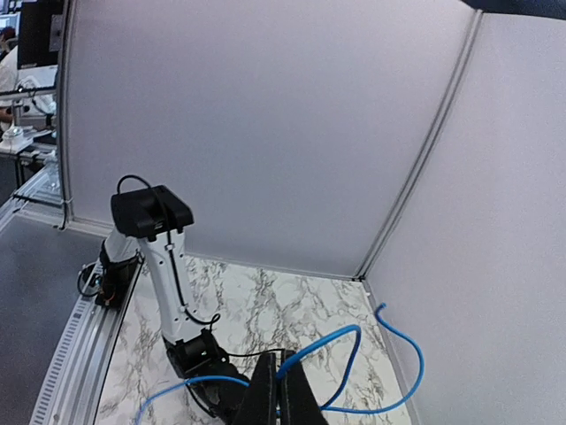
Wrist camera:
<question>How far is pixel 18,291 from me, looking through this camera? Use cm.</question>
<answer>56 centimeters</answer>
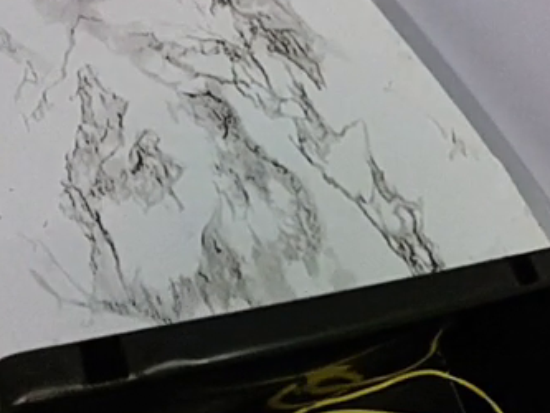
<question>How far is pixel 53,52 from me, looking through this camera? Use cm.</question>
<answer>22 centimeters</answer>
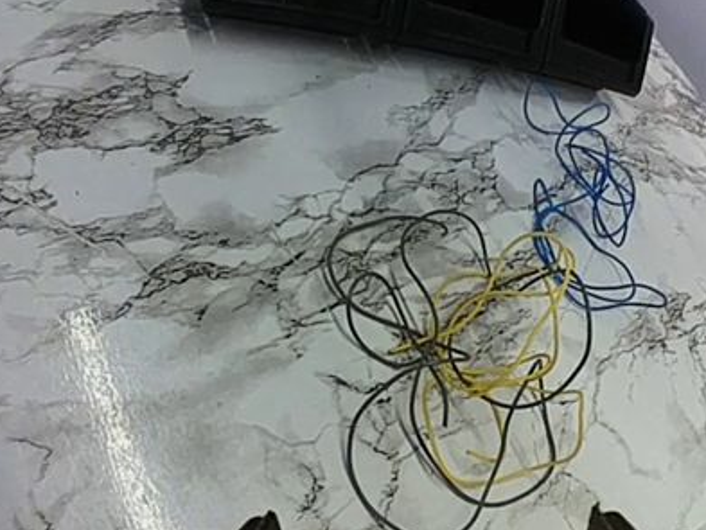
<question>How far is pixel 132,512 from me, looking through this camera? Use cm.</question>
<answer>19 centimeters</answer>
